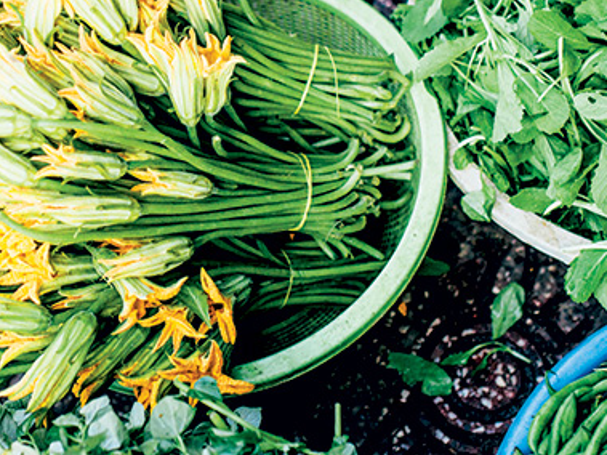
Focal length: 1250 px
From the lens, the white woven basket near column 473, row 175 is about 0.999 meters away.
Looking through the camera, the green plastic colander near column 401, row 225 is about 1.037 meters away.
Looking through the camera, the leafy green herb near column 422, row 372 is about 1.121 meters away.
